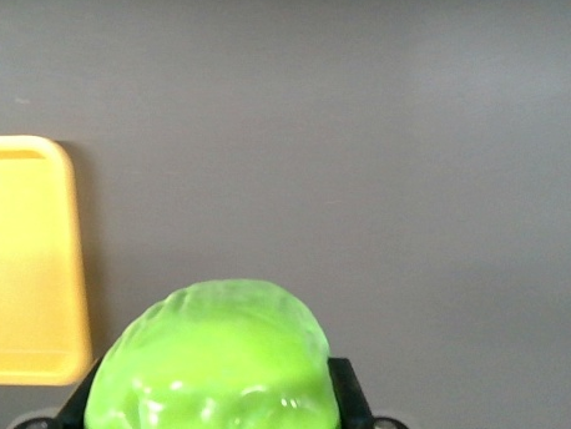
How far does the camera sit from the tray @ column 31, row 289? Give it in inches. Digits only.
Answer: 20
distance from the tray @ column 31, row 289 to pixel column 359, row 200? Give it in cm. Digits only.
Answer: 36
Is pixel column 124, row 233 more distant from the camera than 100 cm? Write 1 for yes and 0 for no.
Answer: 0
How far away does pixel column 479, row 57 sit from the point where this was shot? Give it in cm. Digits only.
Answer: 46
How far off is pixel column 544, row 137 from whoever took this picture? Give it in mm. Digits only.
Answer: 475
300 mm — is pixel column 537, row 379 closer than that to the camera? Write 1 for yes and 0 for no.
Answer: 0
